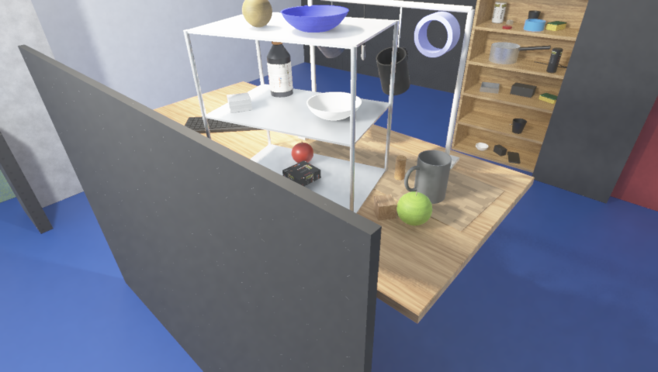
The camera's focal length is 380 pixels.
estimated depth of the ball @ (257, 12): 0.82 m
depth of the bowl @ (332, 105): 0.98 m
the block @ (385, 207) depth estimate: 0.92 m
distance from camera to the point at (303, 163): 1.11 m
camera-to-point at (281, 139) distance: 1.32 m
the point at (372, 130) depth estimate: 1.37 m
